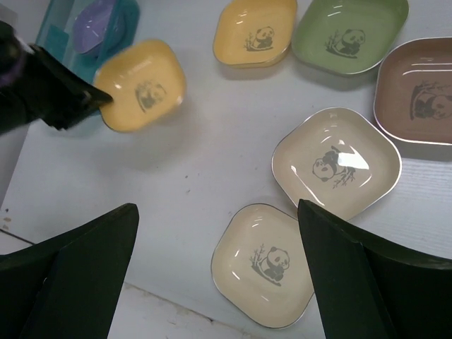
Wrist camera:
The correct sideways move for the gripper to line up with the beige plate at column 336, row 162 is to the right.
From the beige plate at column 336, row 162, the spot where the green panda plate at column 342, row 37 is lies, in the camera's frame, 1 in right, 8 in up and 2 in forward.
